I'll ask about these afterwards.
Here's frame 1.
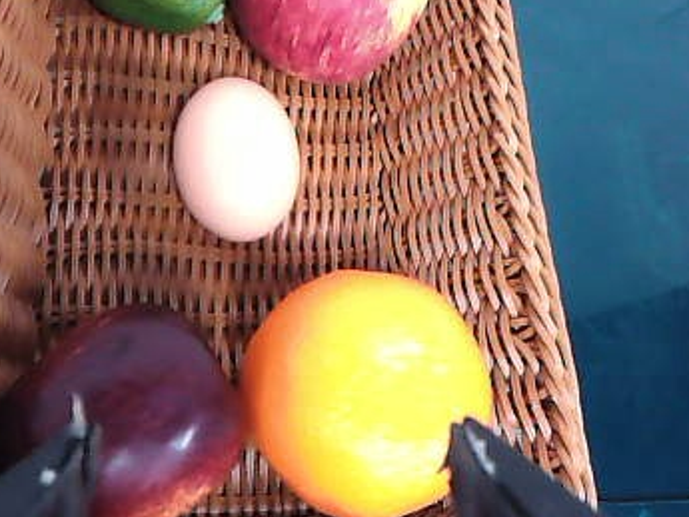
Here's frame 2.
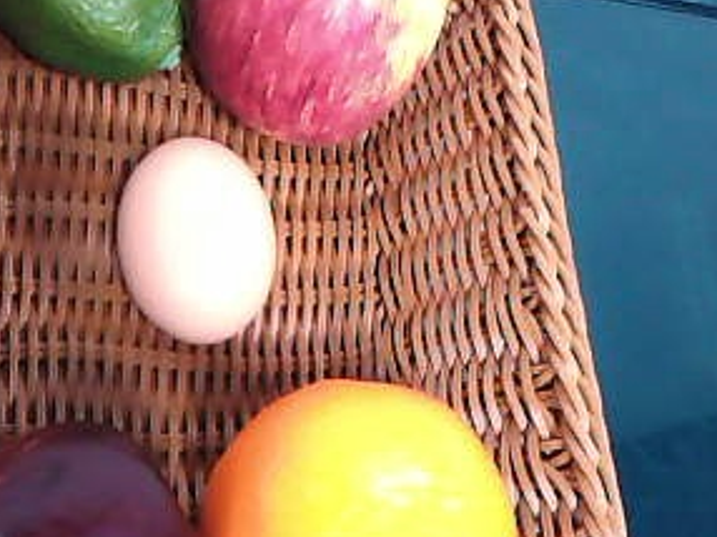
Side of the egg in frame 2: left.
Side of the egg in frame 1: left.
